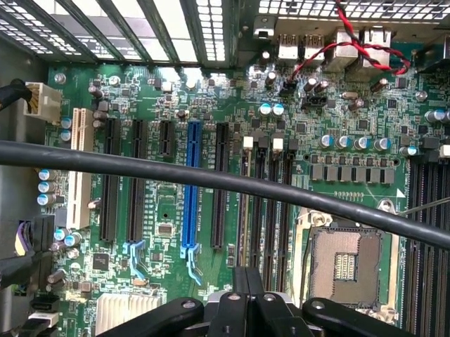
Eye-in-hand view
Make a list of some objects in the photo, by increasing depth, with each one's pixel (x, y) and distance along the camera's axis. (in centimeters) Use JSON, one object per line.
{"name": "cylindrical capacitor", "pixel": [381, 83], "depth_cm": 19.3}
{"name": "cylindrical capacitor", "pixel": [357, 104], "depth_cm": 19.4}
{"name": "white expansion slot", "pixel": [79, 187], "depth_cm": 19.4}
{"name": "cylindrical capacitor", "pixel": [310, 84], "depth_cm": 19.6}
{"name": "cylindrical capacitor", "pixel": [383, 144], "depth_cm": 19.7}
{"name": "cylindrical capacitor", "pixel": [361, 143], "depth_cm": 19.7}
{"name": "cylindrical capacitor", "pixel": [344, 142], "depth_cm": 19.8}
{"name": "cylindrical capacitor", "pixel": [326, 141], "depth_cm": 19.8}
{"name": "cylindrical capacitor", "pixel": [265, 109], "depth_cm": 19.9}
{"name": "cylindrical capacitor", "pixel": [432, 116], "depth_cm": 20.0}
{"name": "cylindrical capacitor", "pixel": [43, 187], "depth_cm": 20.0}
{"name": "black expansion slot", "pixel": [107, 220], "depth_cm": 20.0}
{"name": "cylindrical capacitor", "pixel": [73, 239], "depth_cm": 20.1}
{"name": "cylindrical capacitor", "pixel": [96, 93], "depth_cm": 20.1}
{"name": "black expansion slot", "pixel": [222, 142], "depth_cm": 20.1}
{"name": "cylindrical capacitor", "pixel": [58, 275], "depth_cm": 20.2}
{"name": "black memory slot", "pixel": [287, 163], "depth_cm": 20.4}
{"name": "black expansion slot", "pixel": [136, 196], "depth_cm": 20.4}
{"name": "black memory slot", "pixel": [271, 216], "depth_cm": 20.5}

